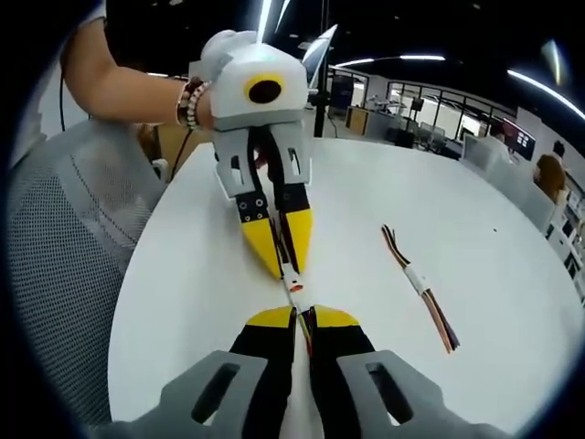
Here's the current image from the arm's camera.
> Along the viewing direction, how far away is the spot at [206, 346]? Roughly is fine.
100 millimeters
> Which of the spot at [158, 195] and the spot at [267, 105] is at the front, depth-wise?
the spot at [267, 105]
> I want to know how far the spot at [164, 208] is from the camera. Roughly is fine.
217 millimeters
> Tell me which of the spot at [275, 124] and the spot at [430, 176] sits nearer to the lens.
the spot at [275, 124]
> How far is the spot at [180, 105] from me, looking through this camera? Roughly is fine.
154 millimeters
